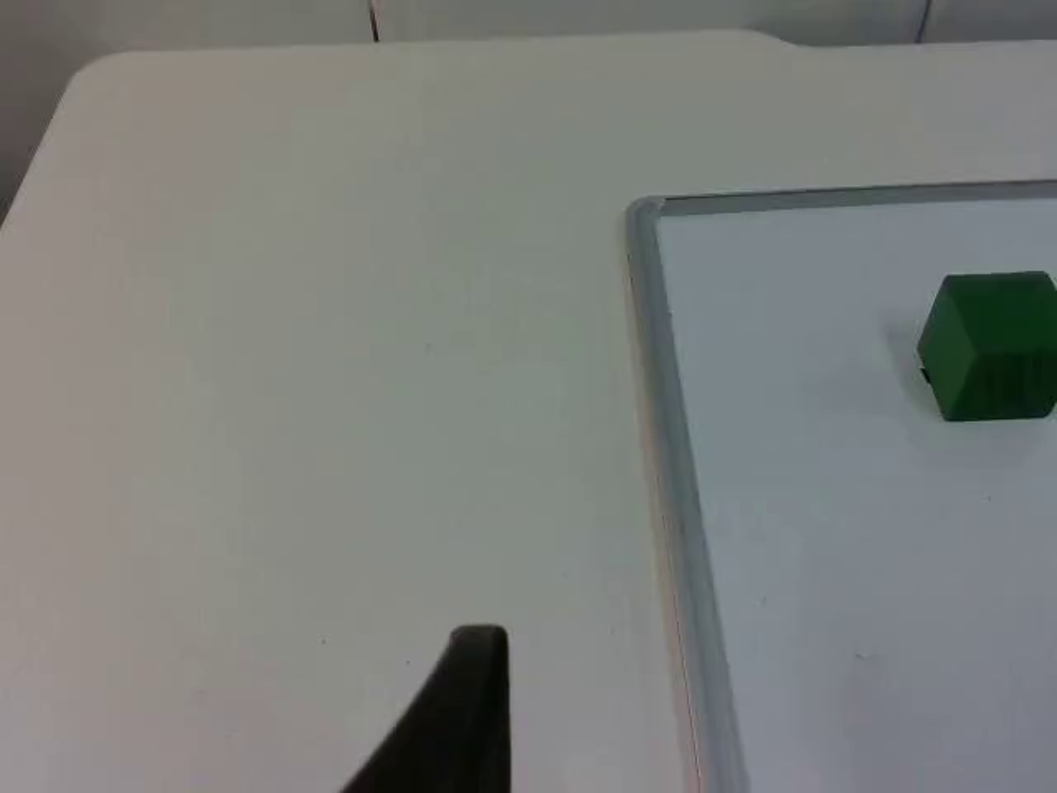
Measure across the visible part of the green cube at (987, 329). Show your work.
True size ≈ 6.6 cm
Endpoints: (987, 275), (987, 418)
Size in pixels = 418 − 275 = 143 px
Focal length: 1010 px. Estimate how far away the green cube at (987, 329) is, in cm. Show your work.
Depth = focal length × true size ÷ size in pixels = 1010 × 6.6 ÷ 143 = 46.6 cm
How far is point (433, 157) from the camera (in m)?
0.636
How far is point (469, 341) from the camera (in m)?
0.529
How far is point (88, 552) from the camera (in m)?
0.445
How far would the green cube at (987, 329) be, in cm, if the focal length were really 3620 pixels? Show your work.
Depth = focal length × true size ÷ size in pixels = 3620 × 6.6 ÷ 143 = 167.1 cm
